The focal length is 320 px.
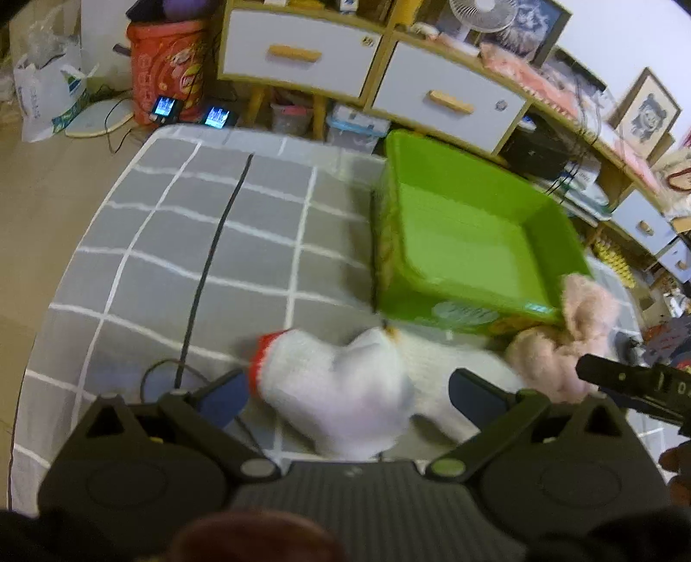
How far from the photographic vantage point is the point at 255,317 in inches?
8.86

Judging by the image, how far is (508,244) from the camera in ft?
1.243

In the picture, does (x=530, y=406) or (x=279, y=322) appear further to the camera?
(x=279, y=322)

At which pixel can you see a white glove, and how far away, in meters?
(333,398), 0.151 meters

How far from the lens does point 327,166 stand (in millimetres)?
348

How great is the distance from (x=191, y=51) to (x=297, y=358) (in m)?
0.956

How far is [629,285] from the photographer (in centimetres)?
109.3

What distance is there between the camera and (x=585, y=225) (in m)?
1.094

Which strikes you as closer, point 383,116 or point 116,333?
point 116,333

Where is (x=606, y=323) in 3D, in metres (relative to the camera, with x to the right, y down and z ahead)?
(0.223, 0.022, 0.219)

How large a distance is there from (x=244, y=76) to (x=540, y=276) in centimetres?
79.5

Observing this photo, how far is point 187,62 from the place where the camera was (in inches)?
25.11

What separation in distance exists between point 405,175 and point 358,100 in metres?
0.492

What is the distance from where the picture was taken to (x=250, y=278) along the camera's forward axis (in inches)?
9.45

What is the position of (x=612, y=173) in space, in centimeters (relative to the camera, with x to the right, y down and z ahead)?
(92.9, -44.5, 80.6)

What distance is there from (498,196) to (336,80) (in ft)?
1.769

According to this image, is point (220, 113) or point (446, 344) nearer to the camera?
point (446, 344)

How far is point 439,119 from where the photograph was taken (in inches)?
28.76
